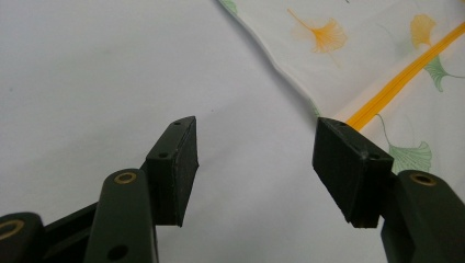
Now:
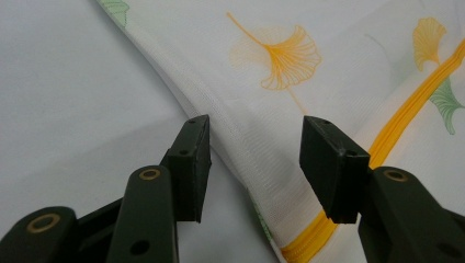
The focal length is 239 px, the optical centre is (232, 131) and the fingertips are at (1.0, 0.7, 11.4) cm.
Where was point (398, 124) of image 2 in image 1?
[402, 82]
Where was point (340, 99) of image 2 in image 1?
[361, 63]
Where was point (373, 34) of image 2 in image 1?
[382, 24]
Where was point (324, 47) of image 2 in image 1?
[349, 31]
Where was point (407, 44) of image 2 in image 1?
[406, 31]
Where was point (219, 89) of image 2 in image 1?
[287, 52]
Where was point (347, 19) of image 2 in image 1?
[364, 14]
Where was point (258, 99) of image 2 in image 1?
[309, 57]
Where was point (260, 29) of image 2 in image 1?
[308, 19]
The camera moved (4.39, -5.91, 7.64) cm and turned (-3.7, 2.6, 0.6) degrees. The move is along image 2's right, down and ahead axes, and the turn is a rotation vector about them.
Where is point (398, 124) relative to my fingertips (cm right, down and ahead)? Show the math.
Match in image 1: (402, 82)
Lens distortion: small
Without the rotation = (402, 82) rotated by (3.7, -2.6, -0.6) degrees = (388, 66)
Disparity in y = 66 - 124 = -58 px
Pixels from centre = 66 - 131 = -65 px
Depth = (focal length × move down - pixels from centre × move ahead) / disparity = (239 × (-5.91) - (-65) × 7.64) / (-58) = (-1412.49 - (-496.6)) / (-58) = -915.89 / (-58) = 15.8 cm
Right of the camera = (x - centre x) × depth / focal length = (398 - 232) × 15.8 / 239 = 11.0 cm
Down from the camera = (y - centre y) × depth / focal length = (124 - 131) × 15.8 / 239 = -0.5 cm
From the fingertips = (right, down, depth) - fingertips = (11.0, -0.5, 15.8) - (1.0, 0.7, 11.4) = (10.0, -1.2, 4.4) cm
Between the fingers? no
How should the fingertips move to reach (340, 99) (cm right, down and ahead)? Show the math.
Match in image 1: (361, 63)
Lens distortion: small
Without the rotation = (361, 63) rotated by (3.7, -2.6, -0.6) degrees = (349, 46)
Disparity in y = 46 - 99 = -53 px
Pixels from centre = 46 - 131 = -85 px
Depth = (focal length × move down - pixels from centre × move ahead) / disparity = (239 × (-5.91) - (-85) × 7.64) / (-53) = (-1412.49 - (-649.4)) / (-53) = -763.09 / (-53) = 14.4 cm
Right of the camera = (x - centre x) × depth / focal length = (340 - 232) × 14.4 / 239 = 6.5 cm
Down from the camera = (y - centre y) × depth / focal length = (99 - 131) × 14.4 / 239 = -1.9 cm
From the fingertips = (right, down, depth) - fingertips = (6.5, -1.9, 14.4) - (1.0, 0.7, 11.4) = (5.5, -2.6, 3.0) cm
Between the fingers? no
